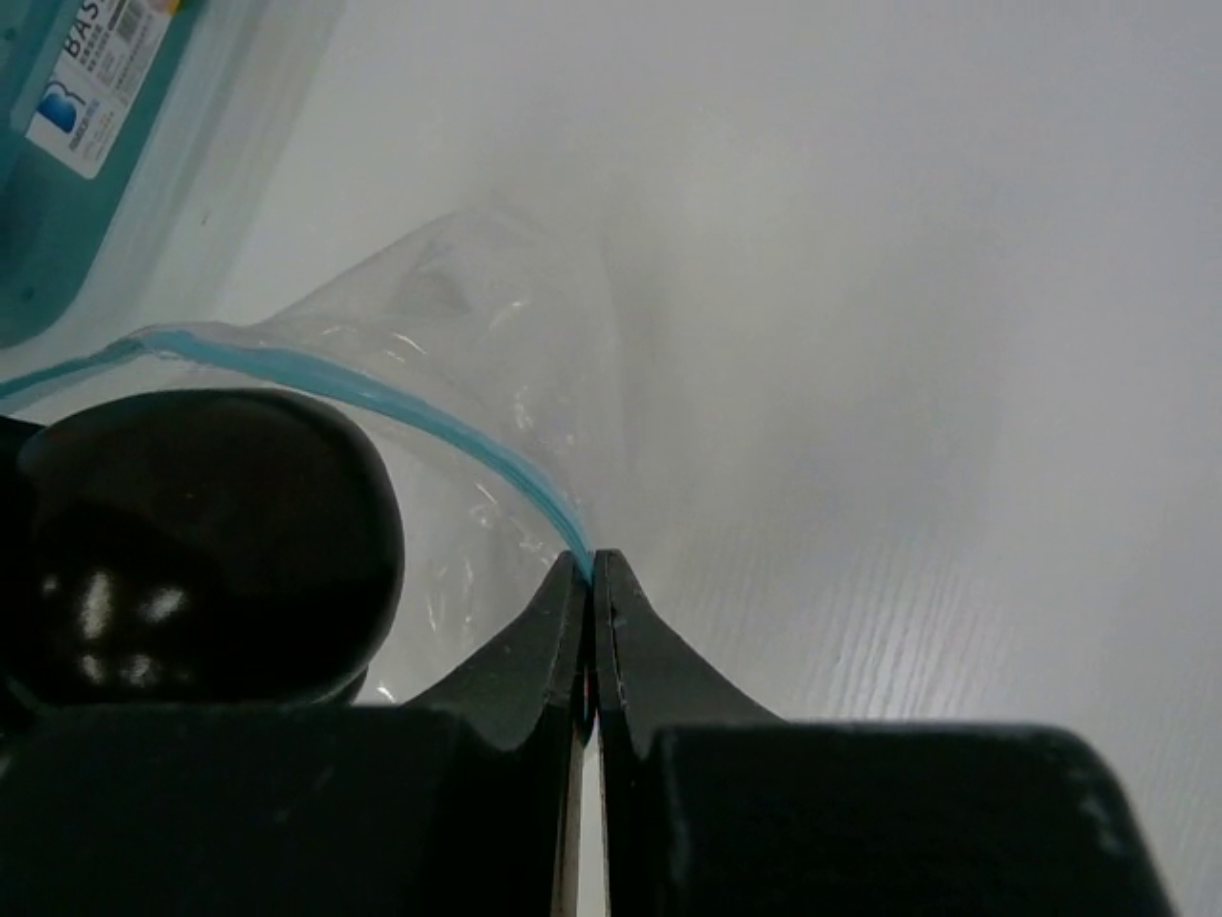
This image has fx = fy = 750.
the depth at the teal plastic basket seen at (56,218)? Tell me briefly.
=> I'd say 31.7 centimeters.
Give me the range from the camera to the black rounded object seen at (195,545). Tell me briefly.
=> 10.3 centimeters or so.
